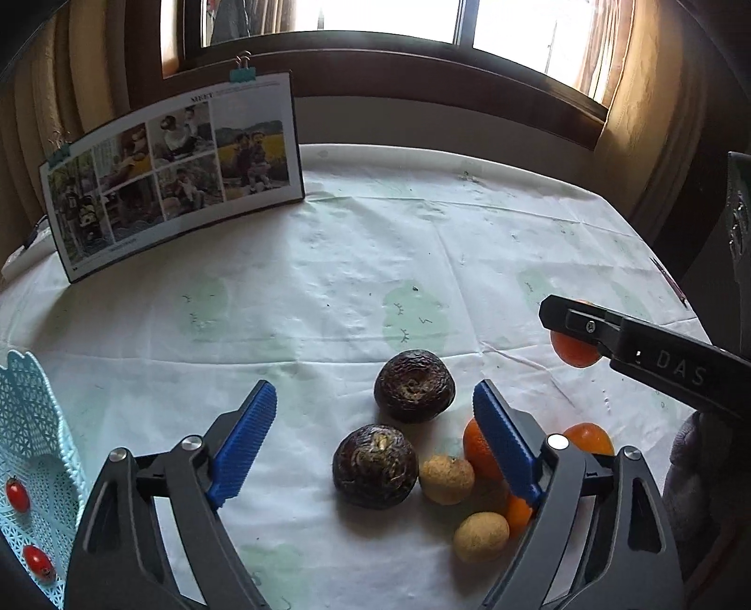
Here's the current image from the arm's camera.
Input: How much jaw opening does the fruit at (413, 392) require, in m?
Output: Looks like 0.040 metres.
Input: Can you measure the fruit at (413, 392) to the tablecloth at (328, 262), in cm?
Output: approx 12.6 centimetres
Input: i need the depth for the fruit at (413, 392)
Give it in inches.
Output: Maybe 5.5 inches.
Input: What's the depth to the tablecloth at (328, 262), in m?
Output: Roughly 0.222 metres.
